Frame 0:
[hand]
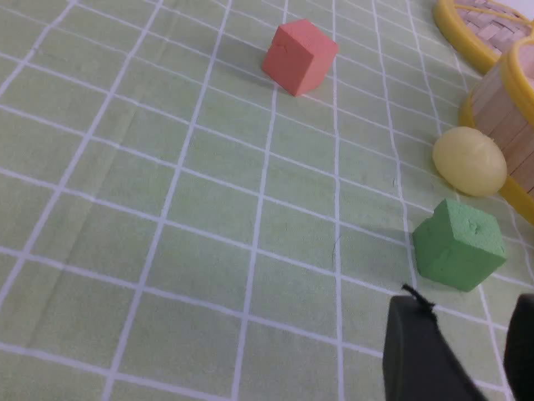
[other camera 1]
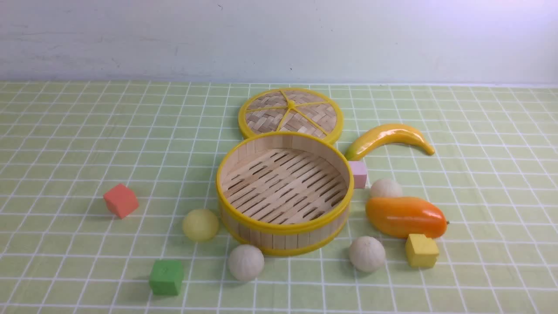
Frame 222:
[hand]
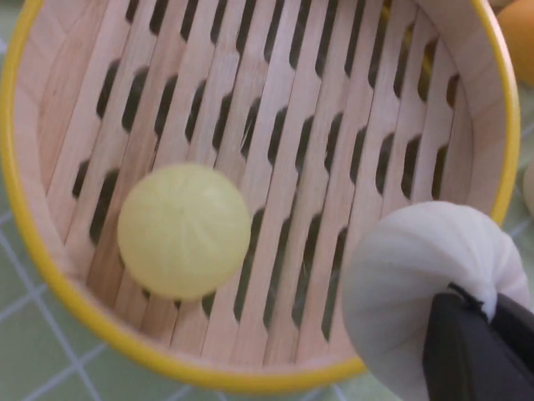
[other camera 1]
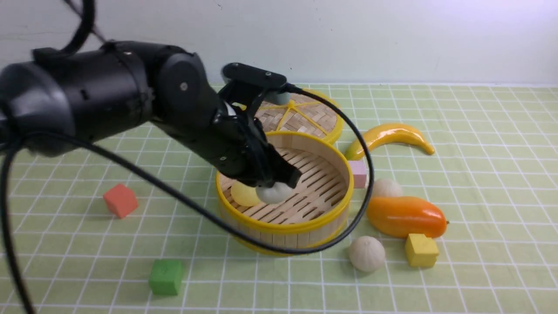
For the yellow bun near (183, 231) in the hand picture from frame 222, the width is 2 inches.
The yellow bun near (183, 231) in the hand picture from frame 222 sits 8 inches from the camera.
